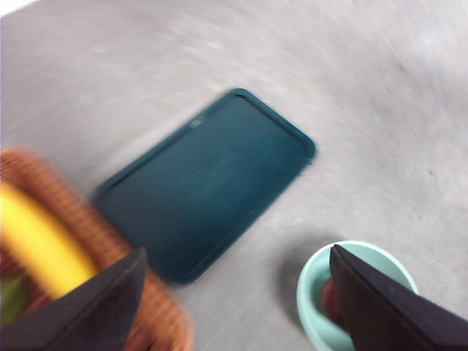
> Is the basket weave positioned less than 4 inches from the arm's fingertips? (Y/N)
N
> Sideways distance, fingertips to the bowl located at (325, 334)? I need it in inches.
right 3.5 inches
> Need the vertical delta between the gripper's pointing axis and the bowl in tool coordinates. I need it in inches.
down 8.2 inches
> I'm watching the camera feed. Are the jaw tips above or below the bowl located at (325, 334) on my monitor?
above
